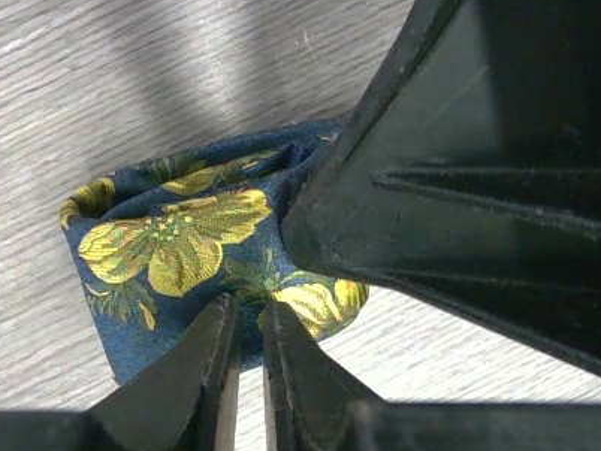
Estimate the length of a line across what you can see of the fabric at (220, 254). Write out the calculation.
True size: about 5.6 cm
Endpoints: (192, 152), (252, 364)
Size in the image = sqrt((252 - 192)^2 + (364 - 152)^2) = 220 px
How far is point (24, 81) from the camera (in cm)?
16.1
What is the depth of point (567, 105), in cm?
8.8
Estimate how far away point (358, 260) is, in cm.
12.9
